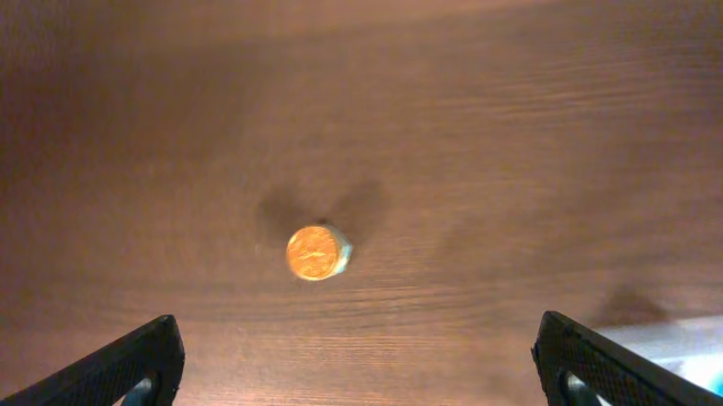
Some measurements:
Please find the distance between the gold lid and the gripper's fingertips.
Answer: Roughly 174 millimetres
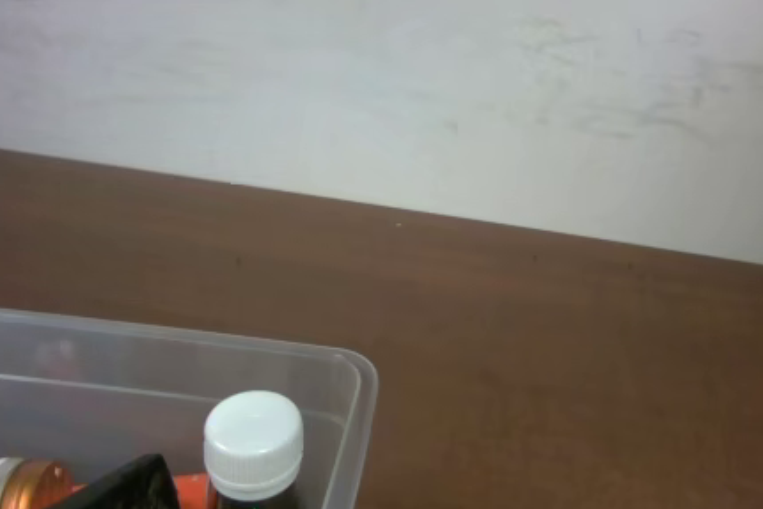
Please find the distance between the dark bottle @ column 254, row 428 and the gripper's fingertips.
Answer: Roughly 105 millimetres
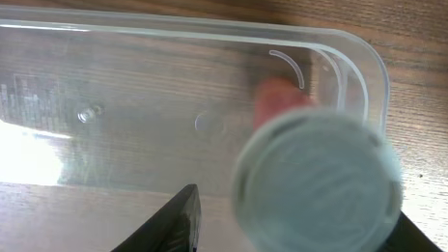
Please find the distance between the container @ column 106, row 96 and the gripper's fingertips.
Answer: Roughly 156 millimetres
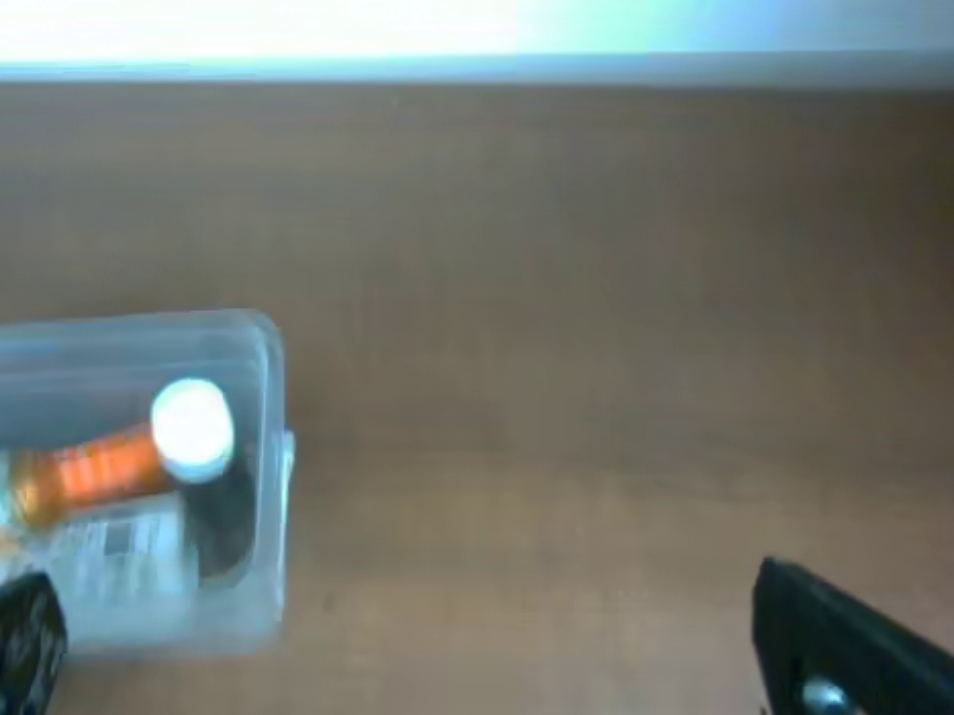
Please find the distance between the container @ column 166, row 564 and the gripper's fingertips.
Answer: Roughly 241 millimetres
